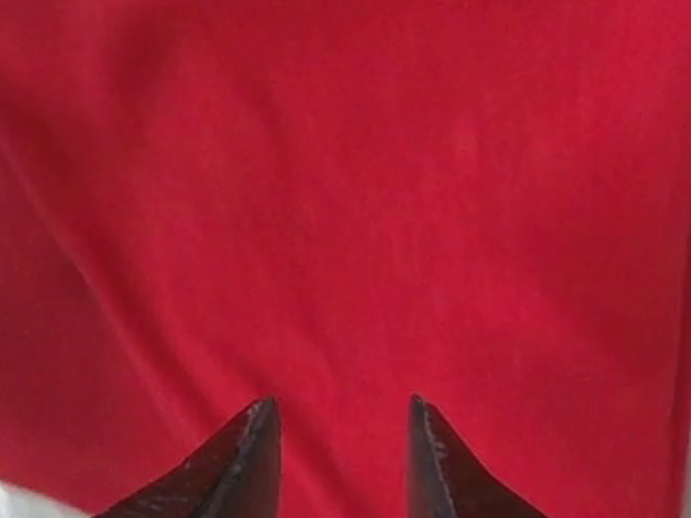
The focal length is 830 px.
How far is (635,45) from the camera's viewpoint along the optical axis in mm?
156

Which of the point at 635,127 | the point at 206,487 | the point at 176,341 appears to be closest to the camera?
the point at 206,487

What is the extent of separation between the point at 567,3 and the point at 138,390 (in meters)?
0.17

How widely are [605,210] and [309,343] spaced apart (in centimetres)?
8.9

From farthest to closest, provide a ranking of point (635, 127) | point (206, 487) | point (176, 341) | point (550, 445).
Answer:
point (176, 341), point (550, 445), point (635, 127), point (206, 487)

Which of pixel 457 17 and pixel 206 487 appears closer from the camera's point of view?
pixel 206 487

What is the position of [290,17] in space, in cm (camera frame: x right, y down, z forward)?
(-1.3, -5.6, 19.8)

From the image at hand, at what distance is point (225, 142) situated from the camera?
0.721 ft

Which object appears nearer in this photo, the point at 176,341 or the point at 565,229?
the point at 565,229

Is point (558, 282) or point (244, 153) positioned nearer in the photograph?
point (558, 282)

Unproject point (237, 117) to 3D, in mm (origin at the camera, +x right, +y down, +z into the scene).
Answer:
(-27, -36, 215)

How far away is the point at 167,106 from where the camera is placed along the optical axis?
0.743 ft

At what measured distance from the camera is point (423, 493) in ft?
0.34

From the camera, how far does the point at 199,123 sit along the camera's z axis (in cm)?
22.3

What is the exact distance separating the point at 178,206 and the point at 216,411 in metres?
0.06

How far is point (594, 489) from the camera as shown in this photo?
7.40 inches

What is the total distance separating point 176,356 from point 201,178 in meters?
0.06

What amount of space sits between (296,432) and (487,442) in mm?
57

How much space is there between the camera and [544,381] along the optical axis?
0.19 metres

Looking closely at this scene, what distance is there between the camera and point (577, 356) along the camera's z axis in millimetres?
181

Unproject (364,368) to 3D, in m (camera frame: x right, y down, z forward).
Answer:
(0.005, 0.029, 0.215)

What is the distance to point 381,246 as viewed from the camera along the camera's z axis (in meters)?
0.20

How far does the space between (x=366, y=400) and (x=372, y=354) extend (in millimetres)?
14
